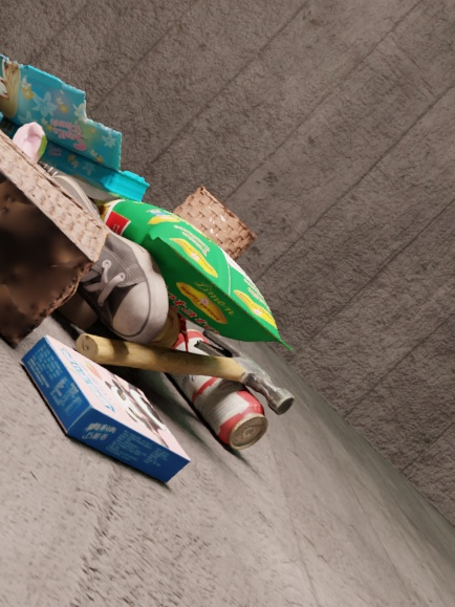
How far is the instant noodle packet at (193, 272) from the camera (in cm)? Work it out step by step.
Opposite edges: (118, 198), (261, 341)
Physical size across the line of sight ≈ 22.9 cm
Size in the image = √((261 − 118)² + (341 − 198)²) = 202 px
Focal length ≈ 960 px
Distance from the camera = focal length × physical size ÷ size in the image = 960 × 22.9 ÷ 202 = 108.8 cm
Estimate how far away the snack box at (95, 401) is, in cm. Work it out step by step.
Opposite edges: (21, 362), (188, 463)
Physical size across the line of sight ≈ 16.1 cm
Size in the image = √((188 − 21)² + (463 − 362)²) = 195 px
Distance from the camera = focal length × physical size ÷ size in the image = 960 × 16.1 ÷ 195 = 79.3 cm
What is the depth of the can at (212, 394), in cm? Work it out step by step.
Opposite edges: (178, 336), (259, 440)
Physical size across the line of sight ≈ 16.6 cm
Size in the image = √((259 − 178)² + (440 − 336)²) = 132 px
Distance from the camera = focal length × physical size ÷ size in the image = 960 × 16.6 ÷ 132 = 120.7 cm
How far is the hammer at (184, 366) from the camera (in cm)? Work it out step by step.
Opposite edges: (78, 336), (292, 395)
Physical size across the line of sight ≈ 24.8 cm
Size in the image = √((292 − 78)² + (395 − 336)²) = 222 px
Distance from the camera = focal length × physical size ÷ size in the image = 960 × 24.8 ÷ 222 = 107.2 cm
